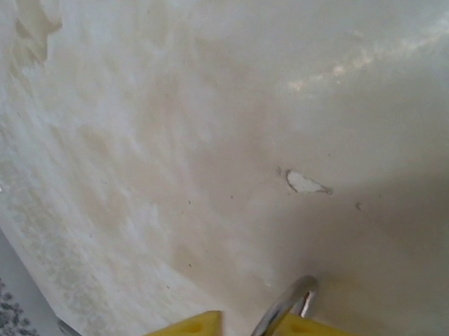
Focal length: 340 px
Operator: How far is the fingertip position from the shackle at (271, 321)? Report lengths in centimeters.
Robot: 1.2 centimeters
